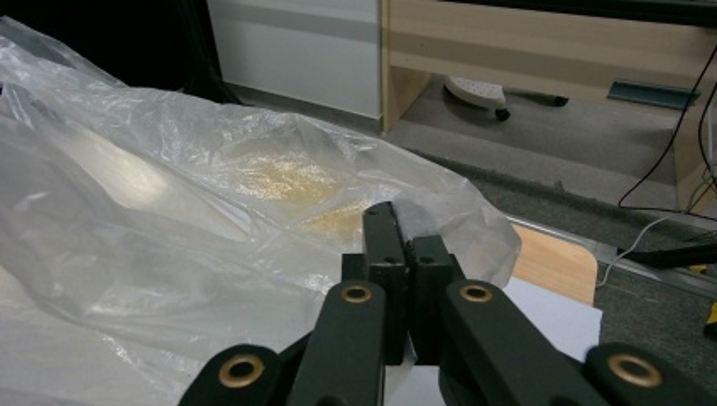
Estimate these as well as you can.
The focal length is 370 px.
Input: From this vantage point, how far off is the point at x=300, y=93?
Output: Estimated at 175.3 cm.
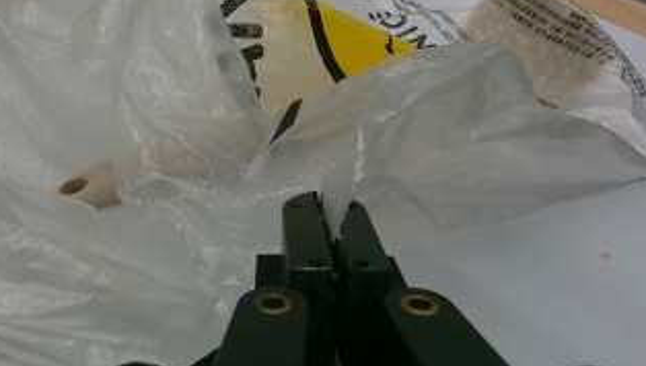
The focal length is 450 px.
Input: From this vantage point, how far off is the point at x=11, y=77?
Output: Estimated at 21.6 cm.
